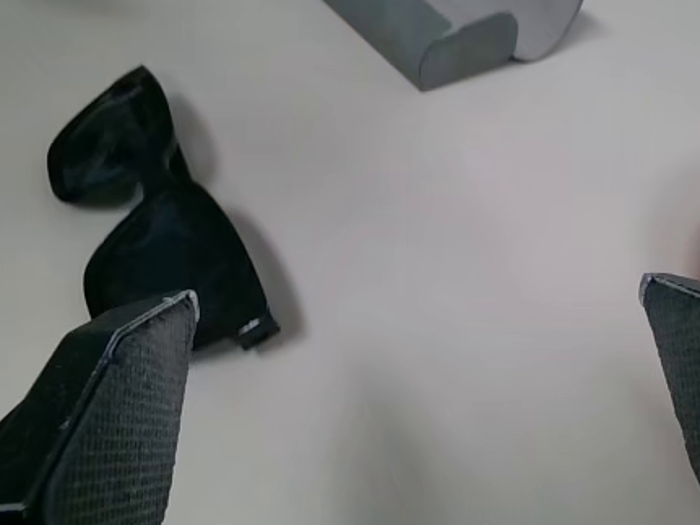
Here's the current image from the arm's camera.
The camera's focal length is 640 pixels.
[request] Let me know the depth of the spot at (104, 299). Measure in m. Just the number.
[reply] 0.196
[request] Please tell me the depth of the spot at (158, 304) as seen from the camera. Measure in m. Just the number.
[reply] 0.089
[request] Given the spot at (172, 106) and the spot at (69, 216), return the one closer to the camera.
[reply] spot at (69, 216)
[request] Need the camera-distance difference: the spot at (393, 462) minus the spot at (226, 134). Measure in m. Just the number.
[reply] -0.097
